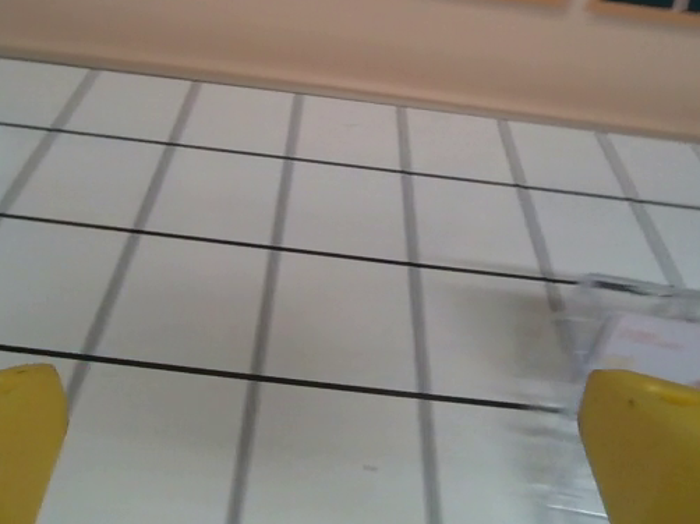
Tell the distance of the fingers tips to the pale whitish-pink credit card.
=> I estimate 25.3 centimeters.
